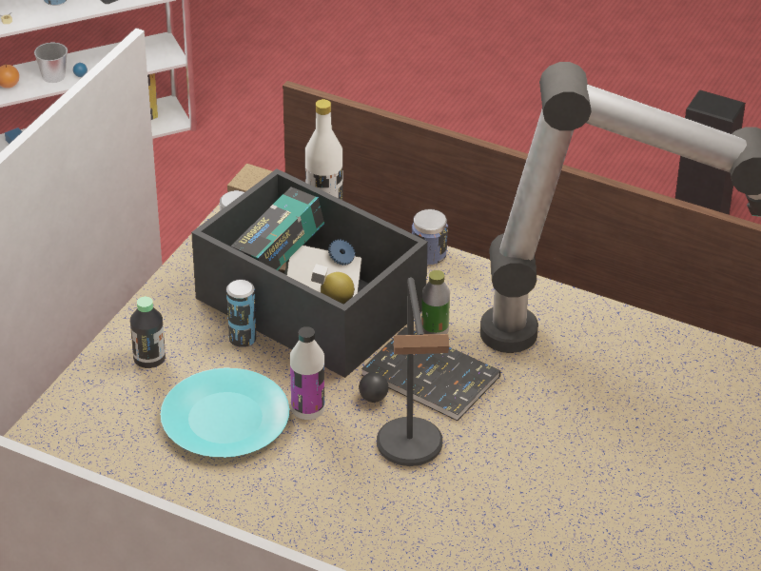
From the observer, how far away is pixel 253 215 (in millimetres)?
4225

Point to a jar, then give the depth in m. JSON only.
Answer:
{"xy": [432, 233], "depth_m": 4.230}

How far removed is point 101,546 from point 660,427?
107.2 centimetres

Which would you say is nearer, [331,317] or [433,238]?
[331,317]

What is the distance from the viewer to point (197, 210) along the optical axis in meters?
5.67

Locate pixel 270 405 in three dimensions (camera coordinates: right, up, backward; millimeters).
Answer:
(-206, -226, -3950)

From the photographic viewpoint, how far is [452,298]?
4207 mm

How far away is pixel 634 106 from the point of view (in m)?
3.75

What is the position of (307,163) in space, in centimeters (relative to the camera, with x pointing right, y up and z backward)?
(-14.8, 24.8, -426.7)

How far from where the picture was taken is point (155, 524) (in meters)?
3.47

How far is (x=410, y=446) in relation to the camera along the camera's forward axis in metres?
3.86

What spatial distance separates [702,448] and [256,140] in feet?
7.71

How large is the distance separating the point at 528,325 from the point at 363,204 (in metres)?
0.71

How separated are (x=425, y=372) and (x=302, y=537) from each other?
0.47 meters

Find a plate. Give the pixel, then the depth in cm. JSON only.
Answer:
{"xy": [224, 412], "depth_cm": 394.4}

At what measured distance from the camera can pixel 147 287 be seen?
13.859 ft

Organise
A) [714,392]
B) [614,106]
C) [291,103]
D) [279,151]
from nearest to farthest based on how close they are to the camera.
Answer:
[614,106], [714,392], [291,103], [279,151]

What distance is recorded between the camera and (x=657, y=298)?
14.523 feet

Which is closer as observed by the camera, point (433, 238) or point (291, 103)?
point (433, 238)
